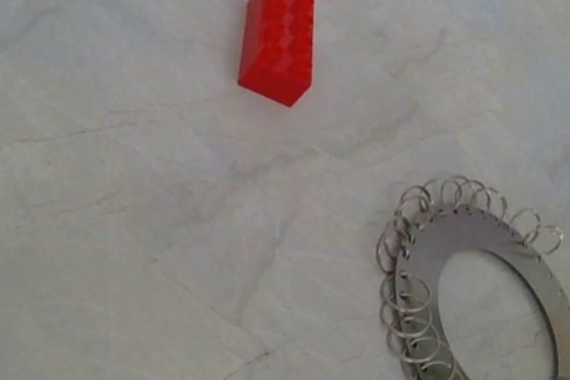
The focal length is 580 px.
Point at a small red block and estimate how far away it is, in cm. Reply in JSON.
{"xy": [276, 41], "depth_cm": 28.2}
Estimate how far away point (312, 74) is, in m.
0.319
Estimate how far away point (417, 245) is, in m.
0.299
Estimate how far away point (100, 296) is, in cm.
20.8
